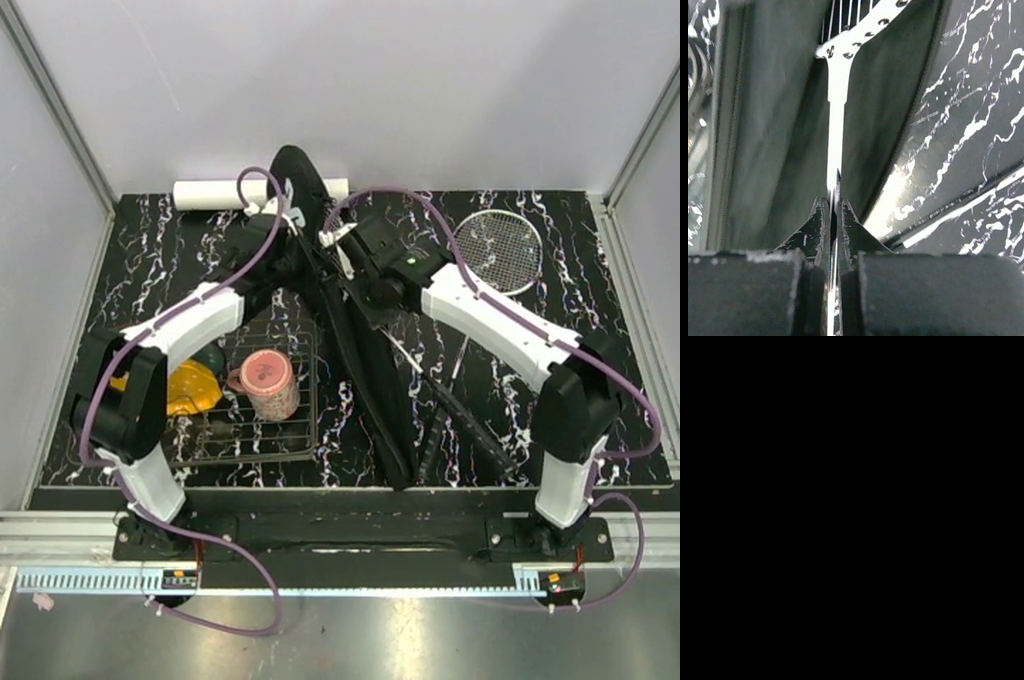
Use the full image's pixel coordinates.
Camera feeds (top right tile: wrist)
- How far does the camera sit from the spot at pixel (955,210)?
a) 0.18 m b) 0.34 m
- b)
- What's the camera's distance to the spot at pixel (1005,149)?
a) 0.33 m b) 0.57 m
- a)
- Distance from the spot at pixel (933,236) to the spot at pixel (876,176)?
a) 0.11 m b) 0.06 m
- a)
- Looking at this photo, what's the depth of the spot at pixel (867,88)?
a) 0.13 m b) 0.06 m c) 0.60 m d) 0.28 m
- d)
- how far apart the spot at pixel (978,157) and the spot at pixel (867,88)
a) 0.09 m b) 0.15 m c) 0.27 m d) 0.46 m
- b)
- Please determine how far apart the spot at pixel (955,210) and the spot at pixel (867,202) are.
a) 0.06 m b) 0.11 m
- b)
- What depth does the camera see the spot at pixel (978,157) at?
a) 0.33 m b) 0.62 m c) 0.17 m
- a)
